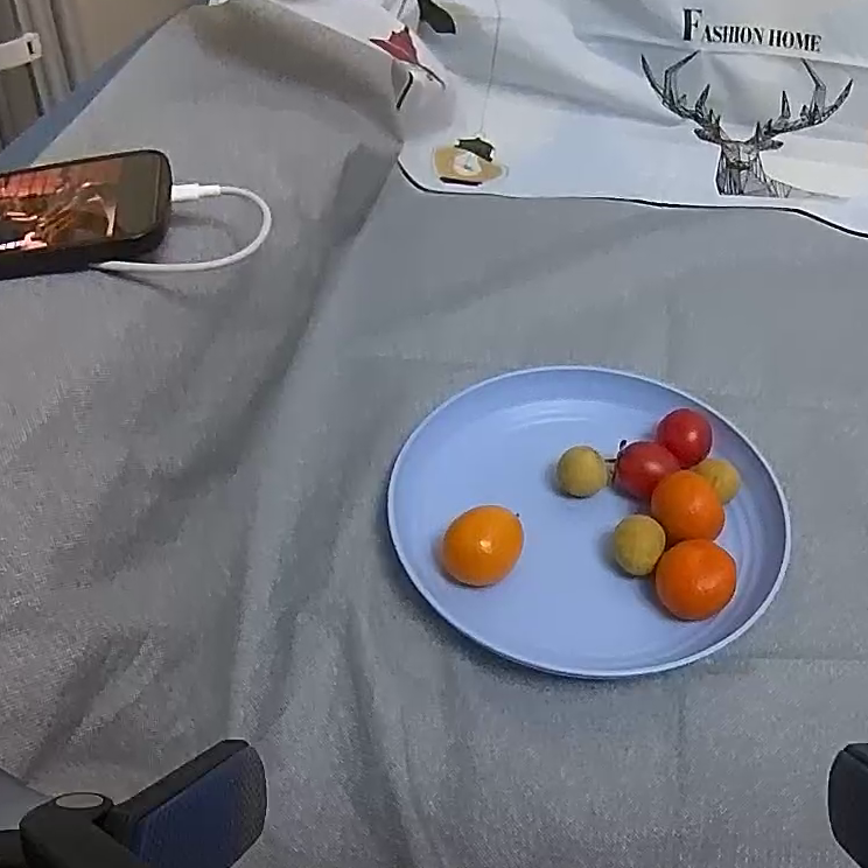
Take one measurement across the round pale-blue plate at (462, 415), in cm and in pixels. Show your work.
Physical size ≈ 19.2 cm
Edges: (398, 454), (778, 594)
Size in the image = √((778 − 398)² + (594 − 454)²) = 405 px
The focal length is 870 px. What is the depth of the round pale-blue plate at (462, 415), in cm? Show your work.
Distance from the camera = focal length × physical size / size in the image = 870 × 19.2 / 405 = 41.2 cm
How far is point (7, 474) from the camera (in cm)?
24.8
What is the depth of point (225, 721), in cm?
34.5
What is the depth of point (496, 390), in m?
0.454
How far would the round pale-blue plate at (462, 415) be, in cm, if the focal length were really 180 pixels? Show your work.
Distance from the camera = focal length × physical size / size in the image = 180 × 19.2 / 405 = 8.5 cm
